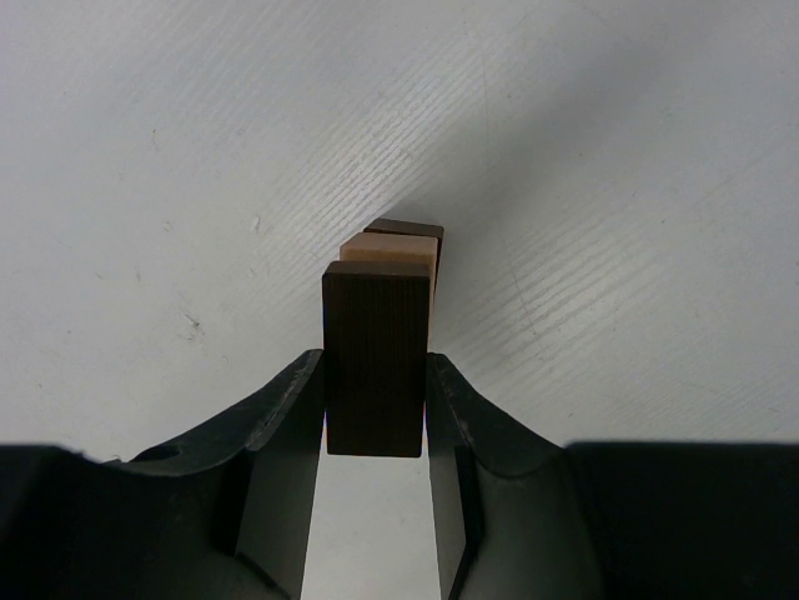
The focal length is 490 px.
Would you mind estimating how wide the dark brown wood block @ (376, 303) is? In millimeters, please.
Maybe 29 mm.
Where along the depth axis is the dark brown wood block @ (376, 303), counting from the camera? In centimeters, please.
13.5 cm.
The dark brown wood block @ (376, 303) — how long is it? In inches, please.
I make the dark brown wood block @ (376, 303) about 2.4 in.
